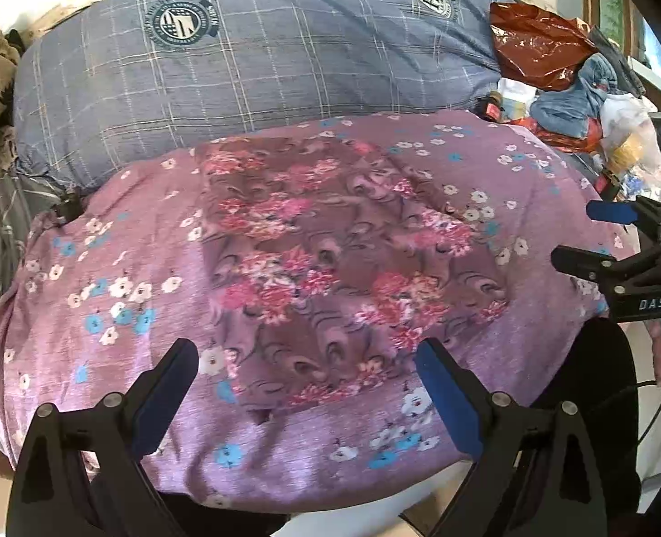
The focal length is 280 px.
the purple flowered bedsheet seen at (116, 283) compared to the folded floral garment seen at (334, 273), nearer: the folded floral garment
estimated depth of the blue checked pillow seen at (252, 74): 0.37 m
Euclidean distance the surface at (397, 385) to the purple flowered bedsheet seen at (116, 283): 0.28 m
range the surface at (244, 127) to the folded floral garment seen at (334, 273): 0.37 m
